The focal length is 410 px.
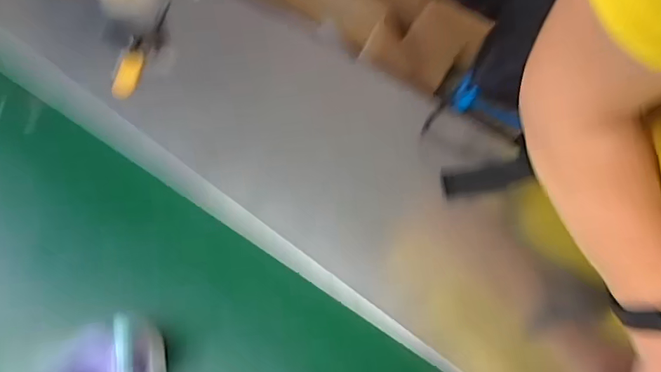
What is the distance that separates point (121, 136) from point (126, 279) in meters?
0.163

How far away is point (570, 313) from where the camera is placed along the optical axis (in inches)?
16.77

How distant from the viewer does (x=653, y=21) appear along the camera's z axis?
0.177 m

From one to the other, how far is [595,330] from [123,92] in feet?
1.863

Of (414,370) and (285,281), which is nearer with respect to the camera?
(414,370)

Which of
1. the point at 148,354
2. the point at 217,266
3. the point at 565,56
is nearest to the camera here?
the point at 565,56

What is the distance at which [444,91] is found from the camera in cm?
119.2

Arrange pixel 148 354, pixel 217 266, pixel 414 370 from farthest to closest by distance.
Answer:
1. pixel 217 266
2. pixel 414 370
3. pixel 148 354

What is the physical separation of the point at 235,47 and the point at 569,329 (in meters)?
0.495

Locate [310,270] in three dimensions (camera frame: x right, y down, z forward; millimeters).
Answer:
(-20, 84, 409)

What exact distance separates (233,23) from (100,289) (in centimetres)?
36.1

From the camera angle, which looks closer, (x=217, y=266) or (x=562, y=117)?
(x=562, y=117)

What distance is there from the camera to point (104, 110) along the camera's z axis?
1.564ft

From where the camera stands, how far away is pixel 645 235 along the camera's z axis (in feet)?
0.944

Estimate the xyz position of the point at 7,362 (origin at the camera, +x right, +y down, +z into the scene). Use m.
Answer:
(-0.336, 0.184, 0.421)

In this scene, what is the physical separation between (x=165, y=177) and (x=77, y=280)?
0.162m

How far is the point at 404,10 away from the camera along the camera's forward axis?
118.9 cm

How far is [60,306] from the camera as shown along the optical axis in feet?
1.491

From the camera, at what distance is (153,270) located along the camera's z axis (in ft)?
1.585

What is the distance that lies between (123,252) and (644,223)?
19.79 inches

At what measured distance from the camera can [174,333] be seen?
455mm

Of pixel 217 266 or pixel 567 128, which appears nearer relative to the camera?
pixel 567 128

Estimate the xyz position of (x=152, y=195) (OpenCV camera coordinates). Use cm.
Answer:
(-21.6, 1.1, 50.0)
